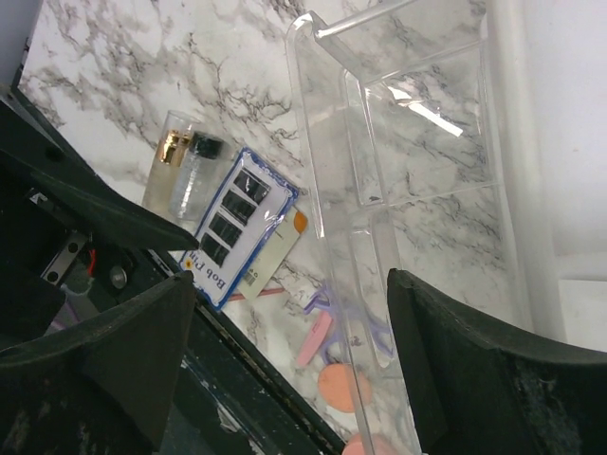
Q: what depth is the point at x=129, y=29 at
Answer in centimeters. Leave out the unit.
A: 43.1
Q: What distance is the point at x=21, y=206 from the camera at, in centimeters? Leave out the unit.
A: 19.4
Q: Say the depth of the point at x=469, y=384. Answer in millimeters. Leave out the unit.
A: 76
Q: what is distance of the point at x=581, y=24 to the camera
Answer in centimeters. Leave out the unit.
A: 25.4
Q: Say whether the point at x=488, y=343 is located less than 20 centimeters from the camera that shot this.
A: Yes.
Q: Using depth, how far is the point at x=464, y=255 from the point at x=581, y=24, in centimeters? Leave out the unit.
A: 18.2
